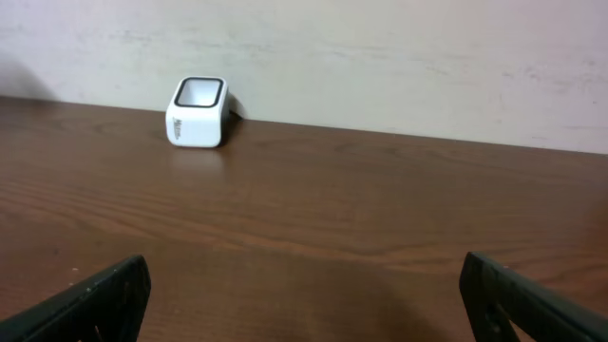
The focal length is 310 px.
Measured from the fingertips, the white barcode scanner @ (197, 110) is 17.3 inches away.
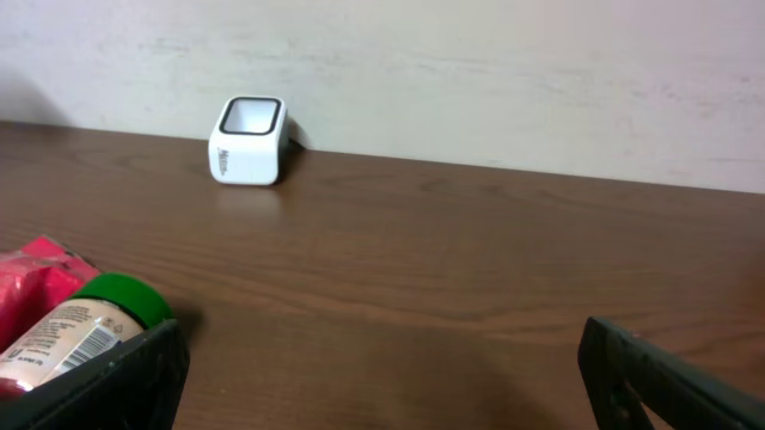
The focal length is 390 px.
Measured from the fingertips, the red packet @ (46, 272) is 12.2 inches away.
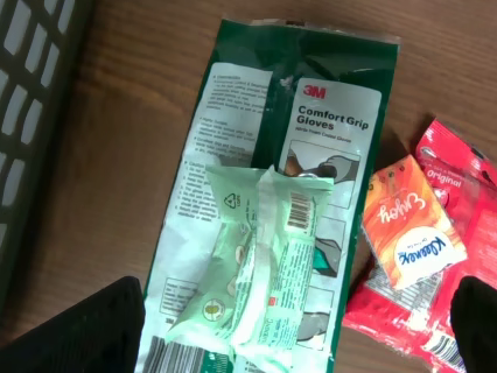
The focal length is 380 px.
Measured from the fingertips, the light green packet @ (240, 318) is 5.4 inches away.
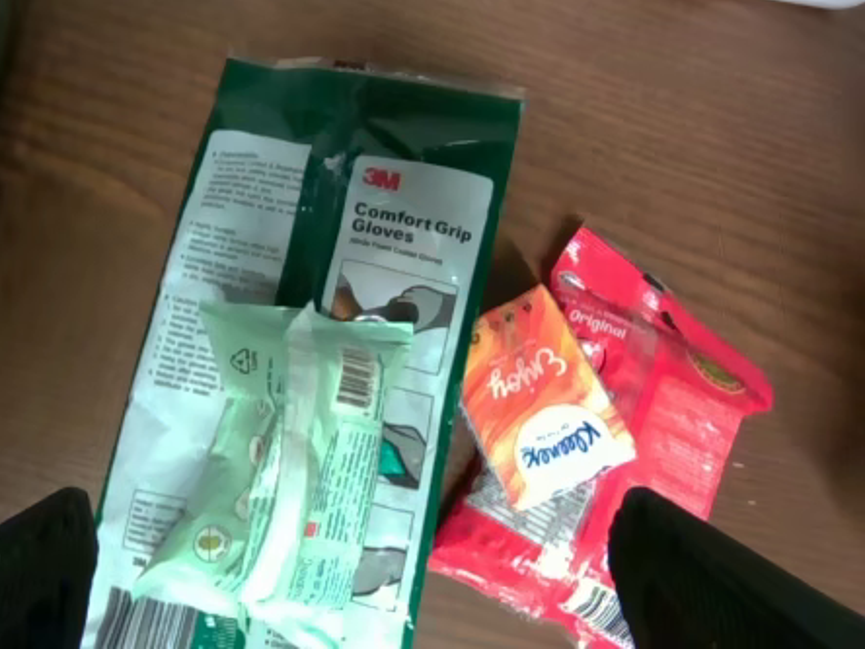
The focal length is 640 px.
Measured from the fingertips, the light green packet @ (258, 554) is 5.4 inches away.
